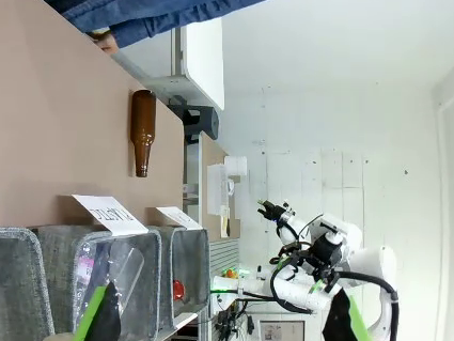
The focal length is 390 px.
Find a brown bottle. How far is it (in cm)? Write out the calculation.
Location: (143, 115)
Edges: (143, 90), (143, 176)
Apparent size = 176 - 90 = 86 px
Physical size: about 19.7 cm
Depth = focal length * physical size / apparent size = 390 * 19.7 / 86 = 89.3 cm
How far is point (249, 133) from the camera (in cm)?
378.8
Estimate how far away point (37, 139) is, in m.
0.54
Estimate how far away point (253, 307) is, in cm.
275.6
